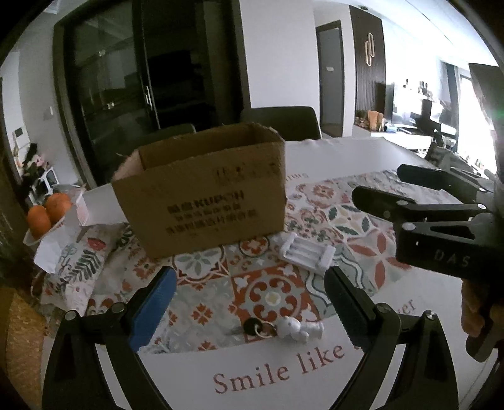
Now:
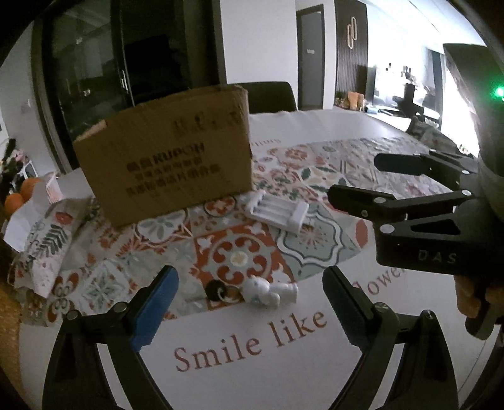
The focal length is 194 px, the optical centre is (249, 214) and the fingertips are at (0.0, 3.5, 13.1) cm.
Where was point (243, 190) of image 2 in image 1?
[275, 231]
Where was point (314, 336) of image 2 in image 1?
[333, 365]
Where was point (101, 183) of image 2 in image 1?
[140, 221]
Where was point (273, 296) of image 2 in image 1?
[303, 334]
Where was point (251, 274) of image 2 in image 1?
[284, 314]
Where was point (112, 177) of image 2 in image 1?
[152, 216]
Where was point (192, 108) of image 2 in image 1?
[234, 159]
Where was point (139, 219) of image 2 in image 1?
[175, 253]
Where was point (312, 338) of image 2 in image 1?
[331, 367]
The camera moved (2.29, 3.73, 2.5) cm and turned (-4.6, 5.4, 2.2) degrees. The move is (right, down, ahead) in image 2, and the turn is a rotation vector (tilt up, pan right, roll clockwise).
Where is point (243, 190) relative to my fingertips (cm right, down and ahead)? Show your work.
In image 1: (275, 231)
Lens distortion: small
Without the rotation = (275, 231) rotated by (4.6, -5.4, -2.2) degrees = (257, 215)
Parallax in y = 215 - 190 = 25 px
Pixels from centre = 215 - 214 = 1 px
Depth = (focal length * move down - pixels from centre * move ahead) / parallax = (194 * 3.73 - 1 * 2.5) / 25 = (723.62 - 2.5) / 25 = 721.12 / 25 = 28.8 cm
Right of the camera = (x - centre x) * depth / focal length = (243 - 249) * 28.8 / 194 = -0.9 cm
Down from the camera = (y - centre y) * depth / focal length = (190 - 214) * 28.8 / 194 = -3.6 cm
From the fingertips = (right, down, depth) - fingertips = (-0.9, -3.6, 28.8) - (0.0, 3.5, 13.1) = (-0.9, -7.1, 15.7) cm
Would the fingertips close on that exact spot? no
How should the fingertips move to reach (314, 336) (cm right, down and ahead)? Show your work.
In image 1: (333, 365)
Lens distortion: too large to triangulate
Estimated depth ≈ 14.2 cm
Right of the camera ≈ 5.8 cm
Down from the camera ≈ 11.0 cm
From the fingertips = (right, down, depth) - fingertips = (5.8, 11.0, 14.2) - (0.0, 3.5, 13.1) = (5.8, 7.5, 1.1) cm
Would the fingertips close on that exact spot? no
